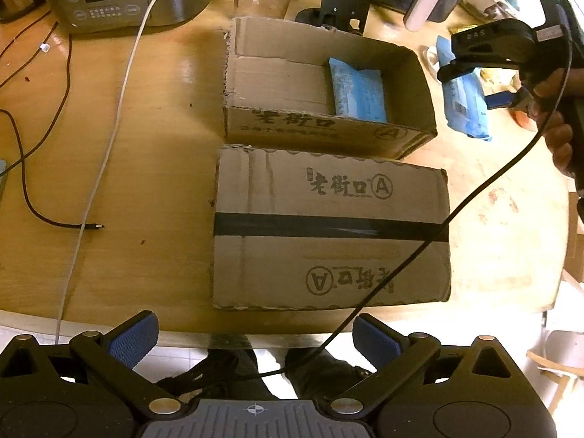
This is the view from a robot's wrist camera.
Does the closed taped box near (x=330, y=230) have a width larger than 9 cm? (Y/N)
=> Y
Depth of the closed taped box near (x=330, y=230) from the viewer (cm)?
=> About 24.5 cm
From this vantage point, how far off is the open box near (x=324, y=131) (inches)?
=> About 11.6 in
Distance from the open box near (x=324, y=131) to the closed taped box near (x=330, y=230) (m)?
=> About 0.116 m
